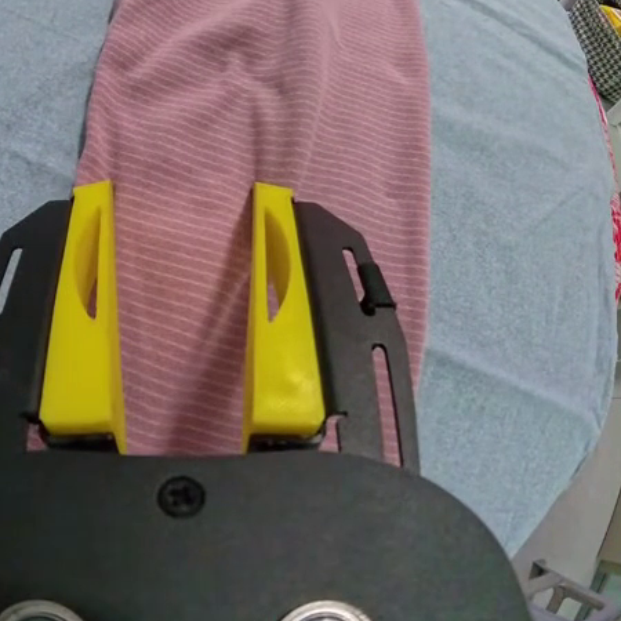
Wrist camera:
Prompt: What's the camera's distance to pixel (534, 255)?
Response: 24.5 centimetres from the camera.

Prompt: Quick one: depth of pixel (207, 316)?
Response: 16.8 centimetres.

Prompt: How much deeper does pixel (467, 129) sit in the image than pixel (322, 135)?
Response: About 4.4 centimetres further away.

